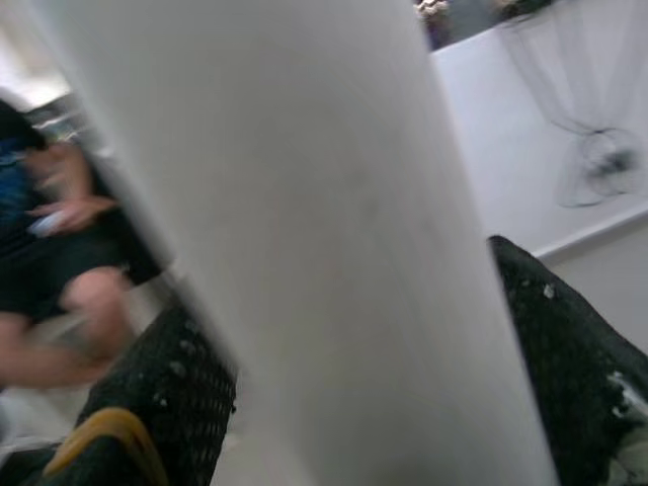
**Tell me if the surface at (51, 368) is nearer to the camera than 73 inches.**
Yep.

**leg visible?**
Yep.

